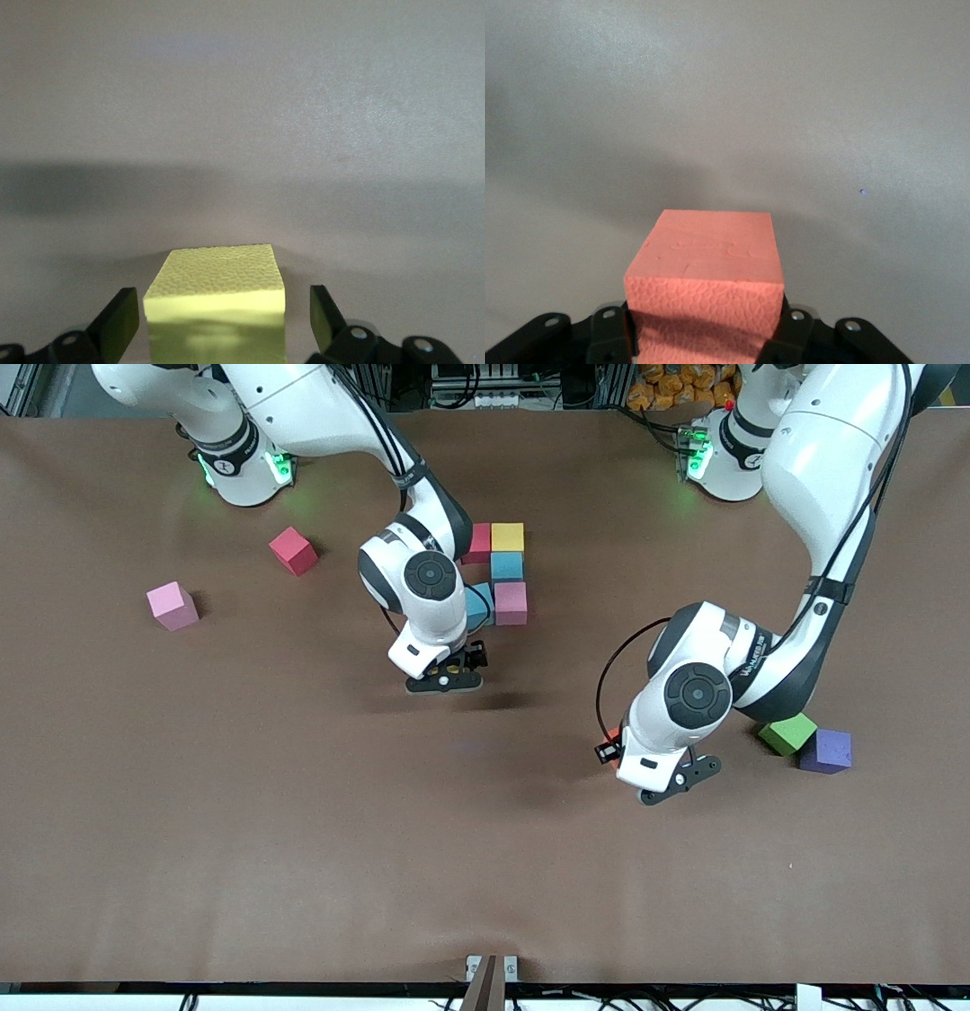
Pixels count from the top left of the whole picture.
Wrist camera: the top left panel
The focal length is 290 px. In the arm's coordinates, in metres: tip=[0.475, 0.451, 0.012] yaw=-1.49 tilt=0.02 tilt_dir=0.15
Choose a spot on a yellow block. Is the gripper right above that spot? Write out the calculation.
Yellow block: pixel (216, 303)
Where the gripper would land: (225, 290)
Offset right in the image ≈ -0.001 m
Offset up in the image ≈ 0.014 m, after correcting for the viewing angle (in raw pixels, the point is below the landing spot)
Image right, in the arm's axes = (cos(yaw), sin(yaw)) = (cos(-1.49), sin(-1.49)) = (0.081, -0.997)
Image up, in the arm's axes = (-sin(yaw), cos(yaw)) = (0.997, 0.081)
Move = offset right × image right + offset up × image up = -0.001 × (0.081, -0.997) + 0.014 × (0.997, 0.081) = (0.014, 0.002) m
New position = tip + move = (0.475, 0.451) + (0.014, 0.002) = (0.489, 0.453) m
Distance to move = √(0.014² + 0.002²) = 0.014 m
Lined up (within 0.02 m)? 0.014 < 0.02, so yes
